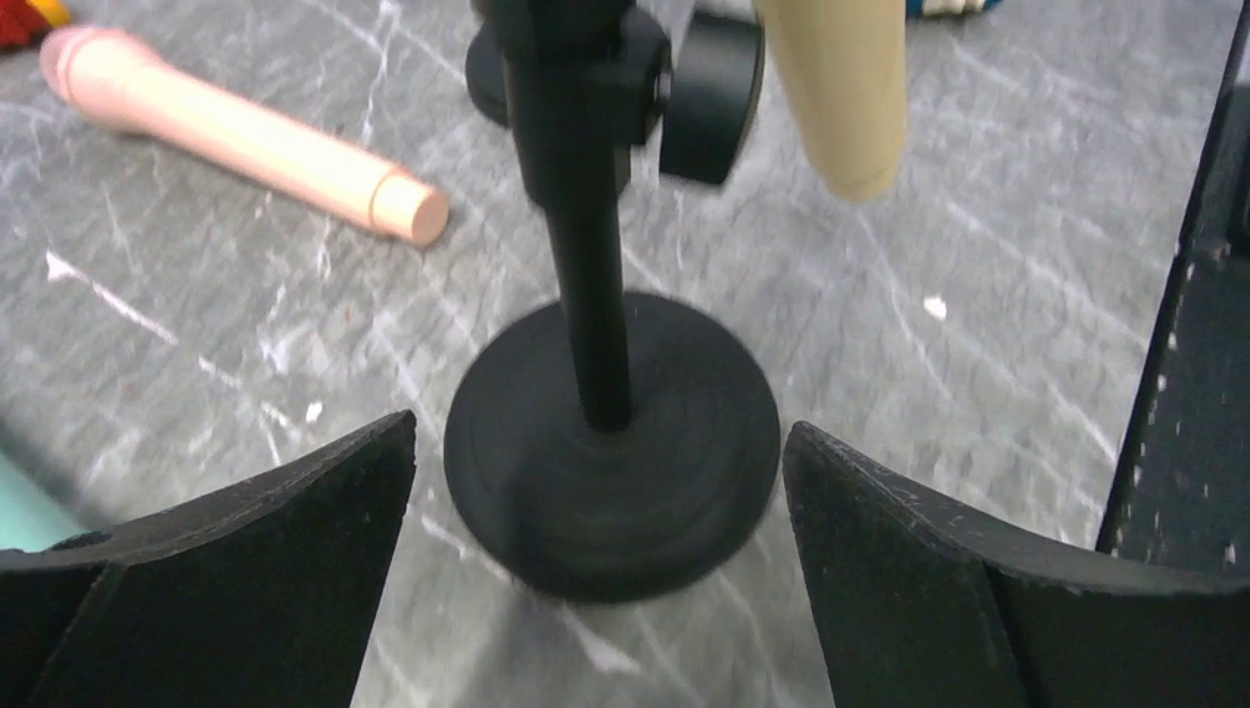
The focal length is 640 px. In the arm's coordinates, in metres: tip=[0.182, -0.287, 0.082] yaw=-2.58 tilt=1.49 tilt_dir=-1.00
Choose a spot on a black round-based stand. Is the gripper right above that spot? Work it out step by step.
Black round-based stand: at (609, 512)
Spot straight below the gripper: (614, 519)
Gap right in the image ≈ -0.002 m
Gap up in the image ≈ 0.002 m
Image right, in the arm's axes = (cos(yaw), sin(yaw)) = (cos(-2.58), sin(-2.58)) = (-0.846, -0.533)
Image up, in the arm's axes = (-sin(yaw), cos(yaw)) = (0.533, -0.846)
Move = gap right × image right + gap up × image up = -0.002 × (-0.846, -0.533) + 0.002 × (0.533, -0.846) = (0.003, -0.001) m
Goal = tip + move = (0.182, -0.287) + (0.003, -0.001) = (0.185, -0.288) m
Length of the move = √(0.003² + (-0.001)²) = 0.003 m
Lined up (within 0.02 m)? 0.003 < 0.02, so yes
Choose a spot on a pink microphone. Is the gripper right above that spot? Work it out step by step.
Pink microphone: at (106, 73)
Spot straight below the gripper: (614, 519)
Gap right in the image ≈ -0.247 m
Gap up in the image ≈ 0.210 m
Image right, in the arm's axes = (cos(yaw), sin(yaw)) = (cos(-2.58), sin(-2.58)) = (-0.846, -0.533)
Image up, in the arm's axes = (-sin(yaw), cos(yaw)) = (0.533, -0.846)
Move = gap right × image right + gap up × image up = -0.247 × (-0.846, -0.533) + 0.210 × (0.533, -0.846) = (0.321, -0.046) m
Goal = tip + move = (0.182, -0.287) + (0.321, -0.046) = (0.503, -0.333) m
Length of the move = √(0.321² + (-0.046)²) = 0.324 m
Lined up (within 0.02 m)? 0.324 ≥ 0.02, so no
